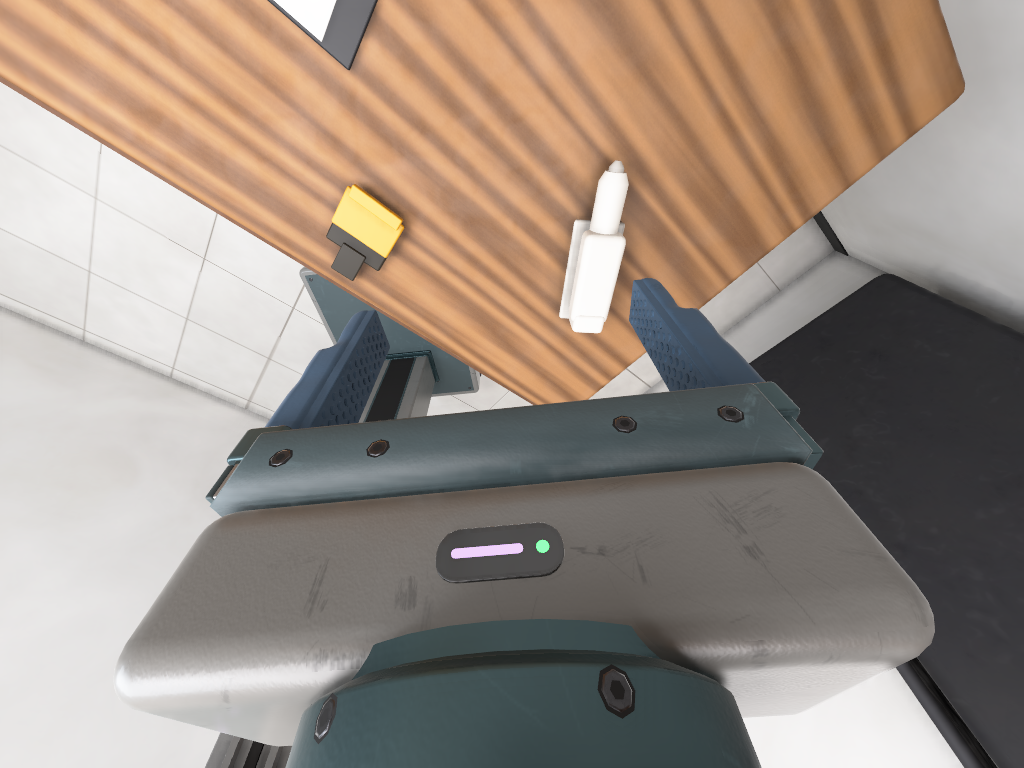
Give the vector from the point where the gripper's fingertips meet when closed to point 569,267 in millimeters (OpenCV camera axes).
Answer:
(77, -118, 299)

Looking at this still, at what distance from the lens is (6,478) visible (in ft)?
3.568

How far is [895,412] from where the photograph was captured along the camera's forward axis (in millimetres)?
778

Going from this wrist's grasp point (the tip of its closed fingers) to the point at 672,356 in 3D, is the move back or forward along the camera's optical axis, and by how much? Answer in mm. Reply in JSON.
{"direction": "back", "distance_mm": 41}

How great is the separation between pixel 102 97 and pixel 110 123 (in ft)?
0.071

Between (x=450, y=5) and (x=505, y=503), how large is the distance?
1.454 ft

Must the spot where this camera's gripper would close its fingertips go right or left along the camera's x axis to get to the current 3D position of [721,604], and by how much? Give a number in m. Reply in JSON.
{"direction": "right", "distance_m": 0.030}

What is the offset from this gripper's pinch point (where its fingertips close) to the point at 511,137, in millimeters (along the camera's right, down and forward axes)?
(2, -230, 220)

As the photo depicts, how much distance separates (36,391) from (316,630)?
2028 millimetres

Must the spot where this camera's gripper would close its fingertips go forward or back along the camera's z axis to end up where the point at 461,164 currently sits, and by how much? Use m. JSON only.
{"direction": "forward", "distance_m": 0.234}

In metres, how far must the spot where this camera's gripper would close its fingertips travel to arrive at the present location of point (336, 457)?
0.104

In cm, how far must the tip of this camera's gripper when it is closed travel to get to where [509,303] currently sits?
34.9

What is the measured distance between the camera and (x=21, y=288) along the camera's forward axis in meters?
1.297

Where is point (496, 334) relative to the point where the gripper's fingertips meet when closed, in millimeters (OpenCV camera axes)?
(-20, -42, 370)

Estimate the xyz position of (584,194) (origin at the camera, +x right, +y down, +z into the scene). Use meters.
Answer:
(0.084, -0.219, 0.416)

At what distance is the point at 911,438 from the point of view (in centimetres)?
73.7

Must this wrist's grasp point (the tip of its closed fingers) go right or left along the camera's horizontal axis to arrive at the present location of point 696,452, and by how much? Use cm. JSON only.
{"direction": "right", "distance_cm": 3.6}

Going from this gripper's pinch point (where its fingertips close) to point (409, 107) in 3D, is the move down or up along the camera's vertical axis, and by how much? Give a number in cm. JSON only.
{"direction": "up", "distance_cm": 24.8}

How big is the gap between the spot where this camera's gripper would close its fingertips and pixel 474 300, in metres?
0.349

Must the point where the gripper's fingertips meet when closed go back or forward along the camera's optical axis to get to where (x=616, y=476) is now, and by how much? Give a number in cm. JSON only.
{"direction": "back", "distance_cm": 9.6}
